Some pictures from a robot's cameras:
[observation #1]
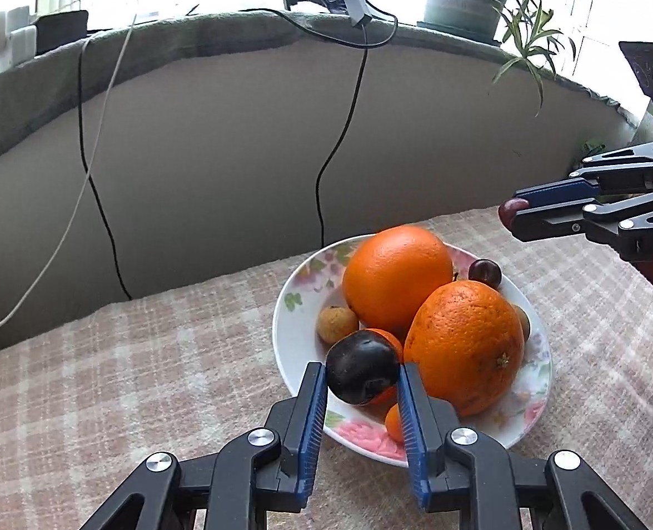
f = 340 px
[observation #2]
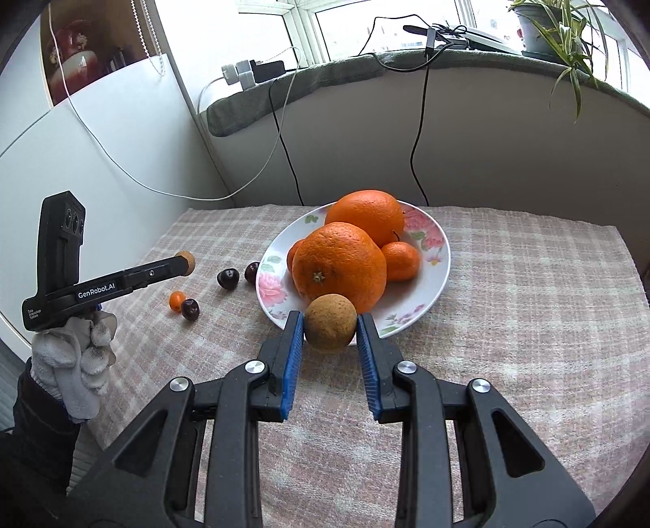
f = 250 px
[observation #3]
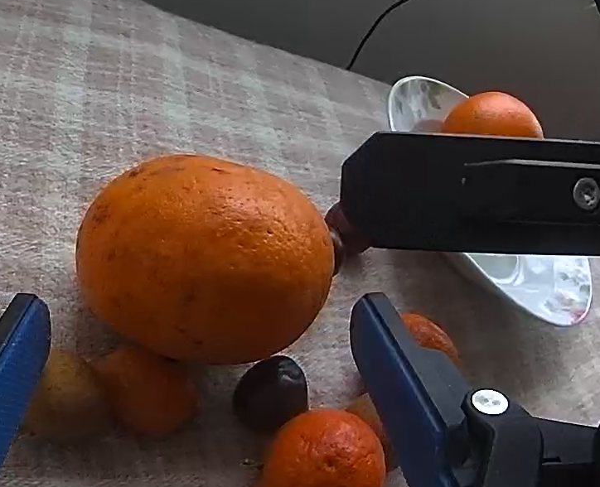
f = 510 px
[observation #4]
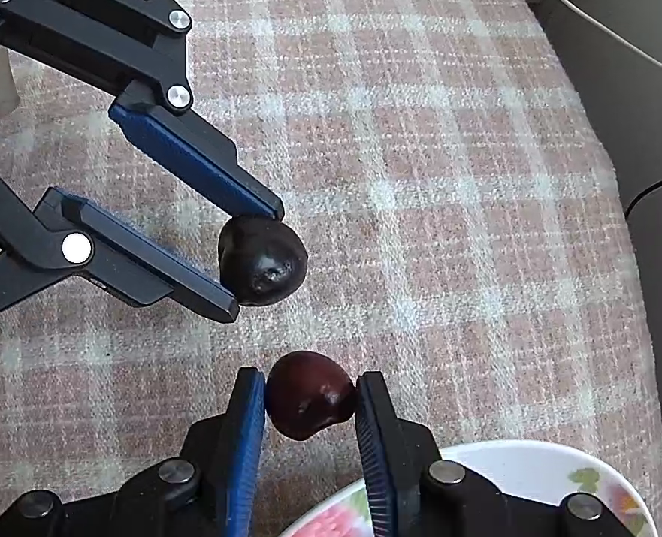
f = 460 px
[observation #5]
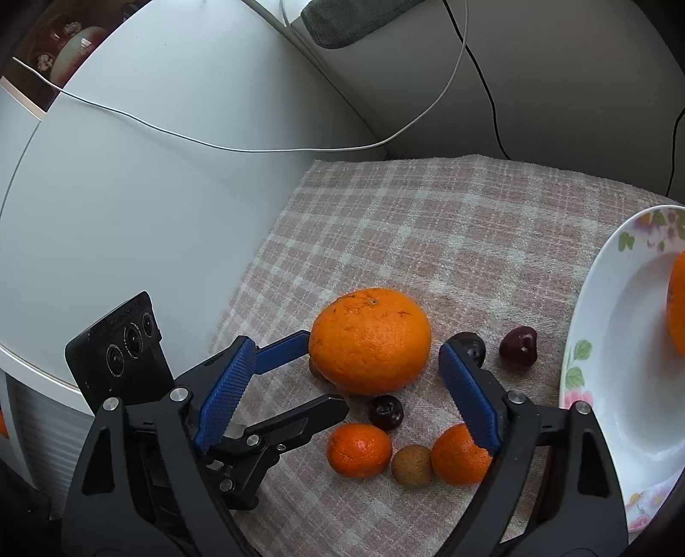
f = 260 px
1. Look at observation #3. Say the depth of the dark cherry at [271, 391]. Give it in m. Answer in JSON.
{"estimate_m": 0.148}
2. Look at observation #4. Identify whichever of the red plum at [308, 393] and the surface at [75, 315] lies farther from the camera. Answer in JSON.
{"estimate": "surface at [75, 315]"}
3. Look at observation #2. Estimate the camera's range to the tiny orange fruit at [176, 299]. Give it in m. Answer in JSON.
{"estimate_m": 0.273}
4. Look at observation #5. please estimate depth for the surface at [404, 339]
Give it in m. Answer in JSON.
{"estimate_m": 0.132}
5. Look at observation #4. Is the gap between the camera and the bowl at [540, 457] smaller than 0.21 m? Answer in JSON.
{"estimate": true}
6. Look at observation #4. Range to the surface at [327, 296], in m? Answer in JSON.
{"estimate_m": 0.172}
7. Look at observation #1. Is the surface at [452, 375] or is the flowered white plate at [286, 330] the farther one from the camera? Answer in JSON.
{"estimate": "flowered white plate at [286, 330]"}
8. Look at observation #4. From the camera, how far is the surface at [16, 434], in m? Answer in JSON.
{"estimate_m": 0.143}
